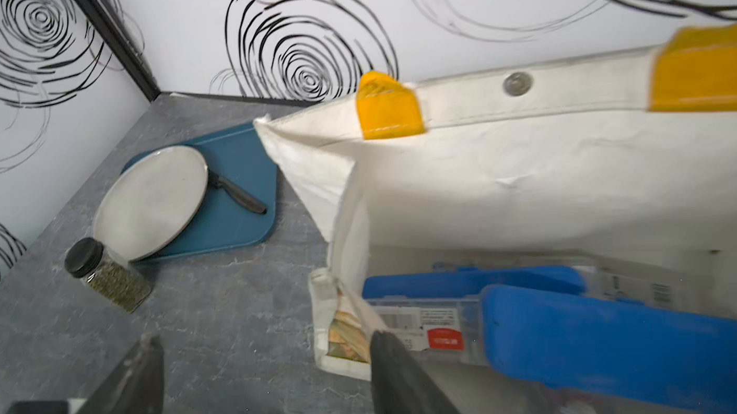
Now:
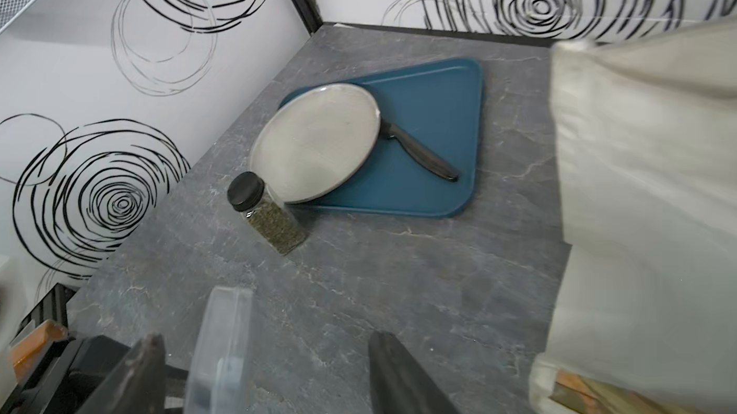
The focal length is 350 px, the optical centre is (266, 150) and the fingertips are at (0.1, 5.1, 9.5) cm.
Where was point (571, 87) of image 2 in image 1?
[268, 143]
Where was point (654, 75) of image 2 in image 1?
[300, 134]
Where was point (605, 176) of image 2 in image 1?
[305, 192]
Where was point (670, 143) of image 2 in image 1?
[309, 170]
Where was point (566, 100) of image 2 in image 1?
[270, 150]
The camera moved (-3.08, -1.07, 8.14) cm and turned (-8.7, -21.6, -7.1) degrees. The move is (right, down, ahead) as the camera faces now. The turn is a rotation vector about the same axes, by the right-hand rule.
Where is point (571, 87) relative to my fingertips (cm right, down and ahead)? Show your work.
Same point in image 1: (268, 143)
Lens distortion: small
Without the rotation = (268, 143) rotated by (8.7, 21.6, 7.1) degrees = (412, 95)
Shift in x = 412 - 571 = -159 px
Pixels from centre = 412 - 266 = 146 px
Depth = (focal length * move right - pixels from centre * move ahead) / shift = (350 * (-3.08) - 146 * 8.14) / (-159) = (-1078 - 1188.44) / (-159) = -2266.44 / (-159) = 14.3 cm
Right of the camera ~ 12.5 cm
Down from the camera ~ -2.4 cm
From the fingertips = (right, down, depth) - fingertips = (12.5, -2.4, 14.3) - (0.1, 5.1, 9.5) = (12.4, -7.5, 4.8) cm
If I closed now, would that point be between the fingertips? no
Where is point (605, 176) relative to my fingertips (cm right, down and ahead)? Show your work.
Same point in image 1: (305, 192)
Lens distortion: small
Without the rotation = (305, 192) rotated by (8.7, 21.6, 7.1) degrees = (448, 154)
Shift in x = 448 - 605 = -157 px
Pixels from centre = 448 - 266 = 182 px
Depth = (focal length * move right - pixels from centre * move ahead) / shift = (350 * (-3.08) - 182 * 8.14) / (-157) = (-1078 - 1481.48) / (-157) = -2559.48 / (-157) = 16.3 cm
Right of the camera = (x - centre x) * depth / focal length = (605 - 266) * 16.3 / 350 = 15.8 cm
Down from the camera = (y - centre y) * depth / focal length = (176 - 150) * 16.3 / 350 = 1.2 cm
From the fingertips = (right, down, depth) - fingertips = (15.8, 1.2, 16.3) - (0.1, 5.1, 9.5) = (15.7, -3.9, 6.8) cm
If I closed now, would that point be between the fingertips? no
